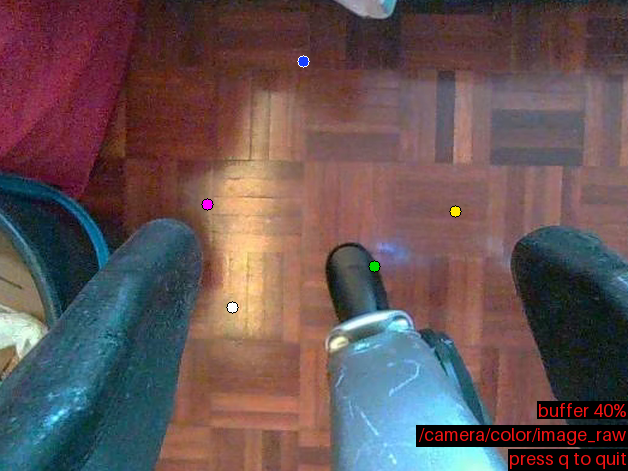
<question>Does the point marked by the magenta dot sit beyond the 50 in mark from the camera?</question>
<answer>No</answer>
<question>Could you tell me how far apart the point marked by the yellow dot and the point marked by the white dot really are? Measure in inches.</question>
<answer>I get 13.2 in.</answer>
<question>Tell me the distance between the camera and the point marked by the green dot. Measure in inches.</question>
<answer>About 25.7 in.</answer>
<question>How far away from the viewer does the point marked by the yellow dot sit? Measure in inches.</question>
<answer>It's roughly 26.0 in from the lens.</answer>
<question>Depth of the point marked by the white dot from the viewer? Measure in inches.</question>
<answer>Somewhere near 27.0 in.</answer>
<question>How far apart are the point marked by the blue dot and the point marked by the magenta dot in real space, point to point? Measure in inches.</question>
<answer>roughly 9.3 in</answer>
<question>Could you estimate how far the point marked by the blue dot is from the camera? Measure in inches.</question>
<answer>Depth: 25.8 in.</answer>
